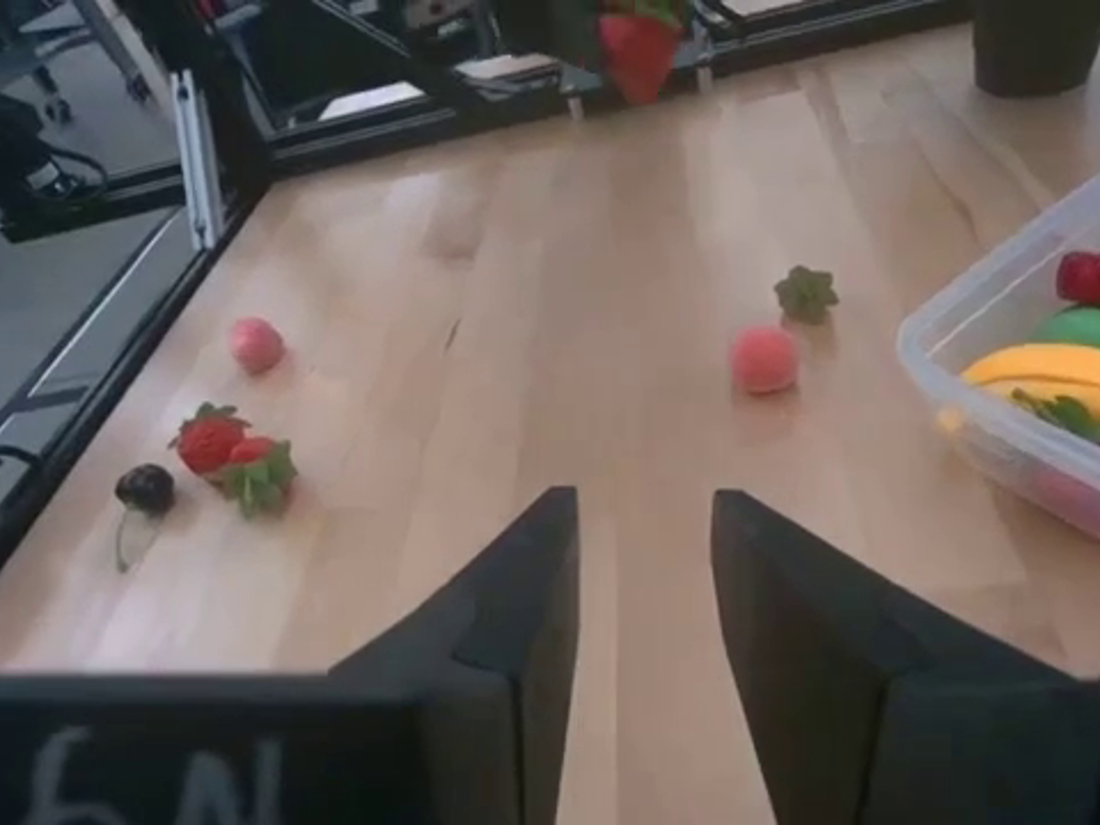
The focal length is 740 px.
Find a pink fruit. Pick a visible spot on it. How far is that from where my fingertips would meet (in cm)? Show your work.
Where the fingertips would meet: pixel (651, 536), depth ≈ 10.9 cm
Pink fruit: pixel (255, 342), depth ≈ 45.3 cm
Ahead = object depth - fingertip depth = 45.3 - 10.9 = 34.4 cm
Right of the fingertips ≈ -21.0 cm
Down from the fingertips ≈ -6.0 cm
Straight-line distance = √(ahead² + right² + down²) = √(34.4² + (-21.0)² + (-6.0)²) = 40.7 cm
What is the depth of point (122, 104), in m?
4.691
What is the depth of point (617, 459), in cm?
33.1
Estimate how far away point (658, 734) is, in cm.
23.9
